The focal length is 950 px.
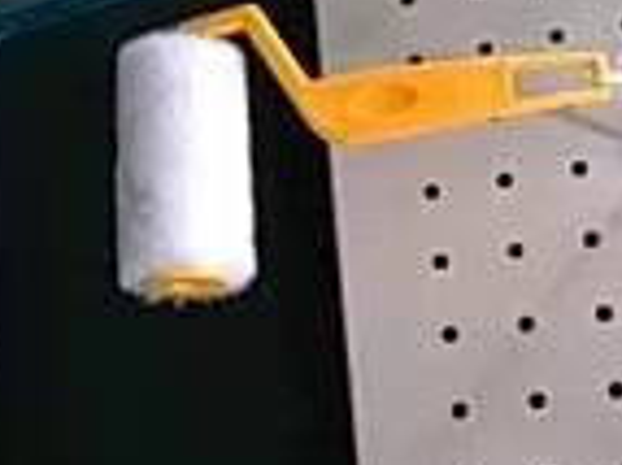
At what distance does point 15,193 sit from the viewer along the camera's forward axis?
434mm

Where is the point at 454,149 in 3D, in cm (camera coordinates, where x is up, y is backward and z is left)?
(3.3, -37.5, -5.8)

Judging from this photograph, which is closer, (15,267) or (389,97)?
(389,97)

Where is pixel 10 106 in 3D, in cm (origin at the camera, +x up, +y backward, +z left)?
(5.8, -45.0, 13.8)

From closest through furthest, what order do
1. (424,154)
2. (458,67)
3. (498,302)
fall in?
(458,67) < (498,302) < (424,154)

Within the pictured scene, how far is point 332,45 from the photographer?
403 millimetres

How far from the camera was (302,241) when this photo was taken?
396mm

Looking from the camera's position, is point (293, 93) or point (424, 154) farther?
point (424, 154)

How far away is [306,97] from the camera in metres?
0.300

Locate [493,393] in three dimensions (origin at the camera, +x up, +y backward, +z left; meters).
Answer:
(-0.060, -0.342, -0.068)

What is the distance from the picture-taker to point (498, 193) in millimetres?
366

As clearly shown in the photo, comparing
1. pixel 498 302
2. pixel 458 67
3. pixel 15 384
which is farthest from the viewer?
pixel 15 384

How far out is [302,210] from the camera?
401 mm

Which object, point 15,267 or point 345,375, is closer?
point 345,375

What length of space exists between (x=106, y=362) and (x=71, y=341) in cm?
1.9

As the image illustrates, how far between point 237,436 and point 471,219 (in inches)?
5.02

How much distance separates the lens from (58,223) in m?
0.425

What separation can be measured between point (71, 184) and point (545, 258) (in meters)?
0.212

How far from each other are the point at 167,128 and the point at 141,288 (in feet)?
0.167

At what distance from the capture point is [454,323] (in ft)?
1.161

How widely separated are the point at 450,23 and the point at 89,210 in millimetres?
176

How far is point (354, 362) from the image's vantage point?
0.358 m

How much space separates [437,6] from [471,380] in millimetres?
158
